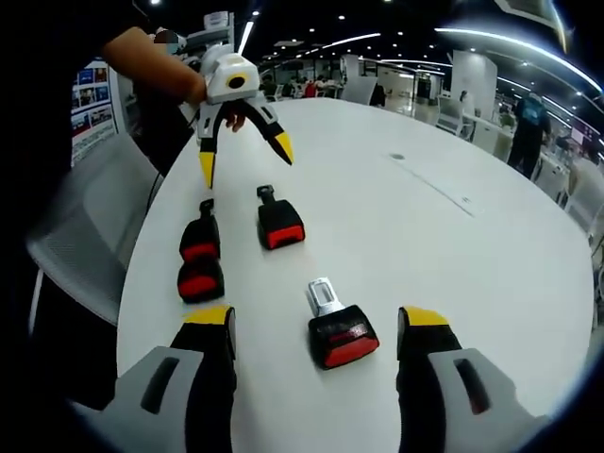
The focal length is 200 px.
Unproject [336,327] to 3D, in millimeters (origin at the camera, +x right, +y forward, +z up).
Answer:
(22, 138, -82)

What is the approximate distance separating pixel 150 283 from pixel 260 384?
0.644ft

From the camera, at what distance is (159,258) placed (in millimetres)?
233

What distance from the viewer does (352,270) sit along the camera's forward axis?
0.212 meters

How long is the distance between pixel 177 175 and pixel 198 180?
12.1 cm

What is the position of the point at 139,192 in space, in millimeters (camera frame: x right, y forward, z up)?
(-405, 347, 72)

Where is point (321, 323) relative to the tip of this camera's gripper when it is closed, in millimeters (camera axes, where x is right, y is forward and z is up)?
(7, 17, -19)

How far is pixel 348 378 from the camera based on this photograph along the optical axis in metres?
0.124

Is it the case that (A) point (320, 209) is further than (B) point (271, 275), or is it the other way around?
(A) point (320, 209)

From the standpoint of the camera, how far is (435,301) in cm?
16.8

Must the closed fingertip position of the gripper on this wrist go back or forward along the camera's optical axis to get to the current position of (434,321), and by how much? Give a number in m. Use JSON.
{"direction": "back", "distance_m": 0.050}

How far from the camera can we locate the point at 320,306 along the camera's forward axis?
173 mm

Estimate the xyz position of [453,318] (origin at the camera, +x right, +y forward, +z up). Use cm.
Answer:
(15.3, 14.8, -10.2)

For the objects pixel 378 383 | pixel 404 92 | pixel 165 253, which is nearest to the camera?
pixel 378 383

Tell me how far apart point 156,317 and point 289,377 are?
0.166 m

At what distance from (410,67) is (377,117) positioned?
5769 mm

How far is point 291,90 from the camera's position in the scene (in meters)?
4.105

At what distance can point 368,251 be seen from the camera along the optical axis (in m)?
0.231

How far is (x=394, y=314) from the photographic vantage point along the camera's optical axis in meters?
0.166

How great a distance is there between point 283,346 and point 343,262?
114 millimetres

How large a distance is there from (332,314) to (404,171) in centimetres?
36.3

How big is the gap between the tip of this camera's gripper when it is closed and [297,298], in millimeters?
68

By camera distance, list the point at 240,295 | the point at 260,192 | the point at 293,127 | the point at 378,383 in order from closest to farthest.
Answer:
the point at 378,383, the point at 240,295, the point at 260,192, the point at 293,127

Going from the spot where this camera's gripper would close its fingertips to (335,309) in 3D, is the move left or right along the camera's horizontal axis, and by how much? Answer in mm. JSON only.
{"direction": "right", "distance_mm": 21}

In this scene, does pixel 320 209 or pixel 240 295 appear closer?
pixel 240 295

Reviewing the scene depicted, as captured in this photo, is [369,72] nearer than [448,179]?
No

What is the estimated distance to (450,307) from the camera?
6.26 inches
